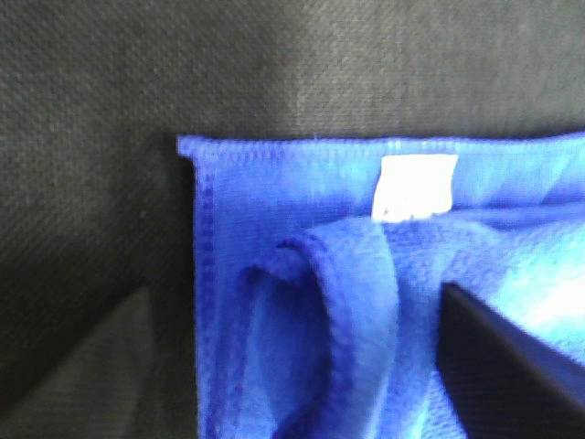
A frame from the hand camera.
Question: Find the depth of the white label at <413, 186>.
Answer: Approx. 5.4 in

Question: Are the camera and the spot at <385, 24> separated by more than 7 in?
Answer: Nope

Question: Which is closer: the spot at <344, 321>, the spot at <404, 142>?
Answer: The spot at <344, 321>

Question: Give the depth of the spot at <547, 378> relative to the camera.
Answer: Approx. 3.0 in

